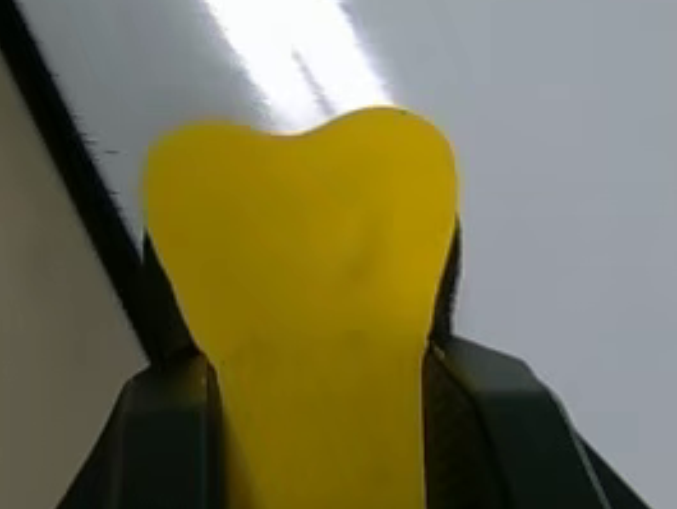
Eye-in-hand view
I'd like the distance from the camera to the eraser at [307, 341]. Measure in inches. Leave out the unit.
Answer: 3.8
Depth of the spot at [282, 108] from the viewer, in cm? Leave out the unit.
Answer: 12.7
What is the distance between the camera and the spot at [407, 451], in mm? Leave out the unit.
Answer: 92
